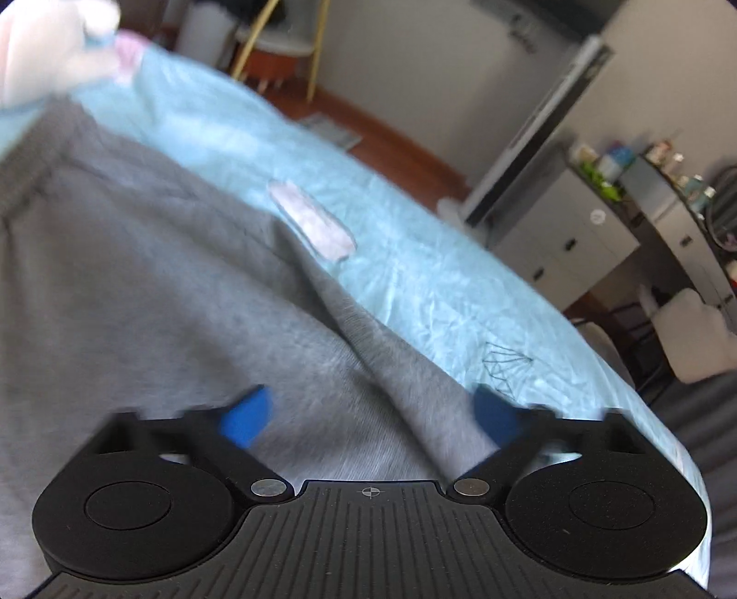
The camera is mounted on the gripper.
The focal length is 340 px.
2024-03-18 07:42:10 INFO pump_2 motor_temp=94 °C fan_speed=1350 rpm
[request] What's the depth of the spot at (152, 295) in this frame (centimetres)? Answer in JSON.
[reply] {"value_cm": 15.6}
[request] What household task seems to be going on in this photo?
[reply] Spreading or folding a grey cloth
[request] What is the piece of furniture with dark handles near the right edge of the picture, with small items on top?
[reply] It is a white dressing table or desk with drawers.
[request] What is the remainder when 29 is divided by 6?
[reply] The remainder is 5.
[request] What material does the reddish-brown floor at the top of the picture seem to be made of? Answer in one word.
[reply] Wood
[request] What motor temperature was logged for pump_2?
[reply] 94 °C
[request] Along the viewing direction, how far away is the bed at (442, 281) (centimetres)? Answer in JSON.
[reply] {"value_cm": 28.2}
